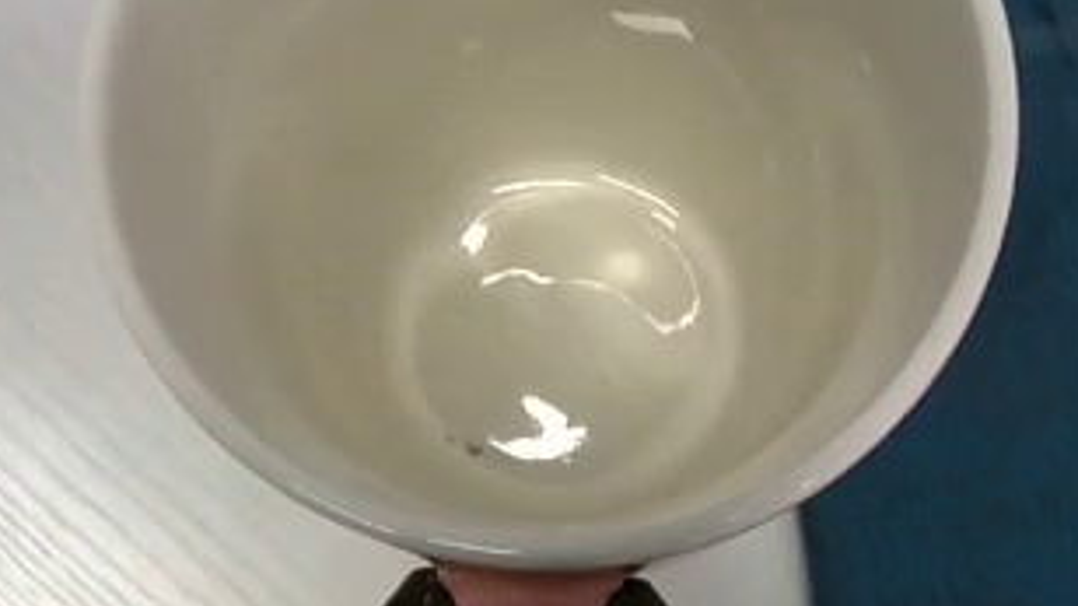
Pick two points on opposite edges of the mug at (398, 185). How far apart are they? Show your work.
True size ≈ 7.5 cm
Endpoints: (109, 1), (841, 467)
Size in the image = √((841 - 109)² + (467 - 1)²) = 868 px
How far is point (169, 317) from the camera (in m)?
0.117
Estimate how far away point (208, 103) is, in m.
0.133
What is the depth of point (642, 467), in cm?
16.7
